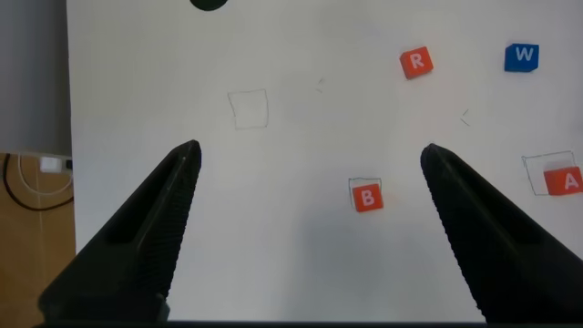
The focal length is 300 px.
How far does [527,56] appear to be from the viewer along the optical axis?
0.347m

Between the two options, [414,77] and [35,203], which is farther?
[35,203]

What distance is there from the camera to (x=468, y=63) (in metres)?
0.365

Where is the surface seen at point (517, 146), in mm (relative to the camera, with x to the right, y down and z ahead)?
(283, -20, 356)

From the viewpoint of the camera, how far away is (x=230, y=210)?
37.1 centimetres

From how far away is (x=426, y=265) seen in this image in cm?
35.3

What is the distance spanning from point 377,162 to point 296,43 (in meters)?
0.184

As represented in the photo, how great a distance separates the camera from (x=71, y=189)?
1.130 meters

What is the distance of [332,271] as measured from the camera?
0.359m

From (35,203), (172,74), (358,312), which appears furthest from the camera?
(35,203)

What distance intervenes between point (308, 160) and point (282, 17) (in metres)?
0.189

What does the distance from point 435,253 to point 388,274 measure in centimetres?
6.2

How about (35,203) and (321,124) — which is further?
(35,203)

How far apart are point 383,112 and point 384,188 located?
94mm

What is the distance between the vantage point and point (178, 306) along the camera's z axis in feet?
1.199

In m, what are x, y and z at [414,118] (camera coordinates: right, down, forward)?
(0.159, -0.055, 0.364)

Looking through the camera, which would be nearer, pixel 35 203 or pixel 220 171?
pixel 220 171

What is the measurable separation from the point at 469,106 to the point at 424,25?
117 millimetres

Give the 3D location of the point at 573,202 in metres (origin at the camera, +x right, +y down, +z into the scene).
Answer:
(0.344, 0.048, 0.349)

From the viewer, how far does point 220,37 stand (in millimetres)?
384

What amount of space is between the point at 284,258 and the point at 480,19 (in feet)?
1.272

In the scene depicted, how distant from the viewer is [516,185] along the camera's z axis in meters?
0.353

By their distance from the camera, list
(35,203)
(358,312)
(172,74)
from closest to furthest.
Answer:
(358,312), (172,74), (35,203)
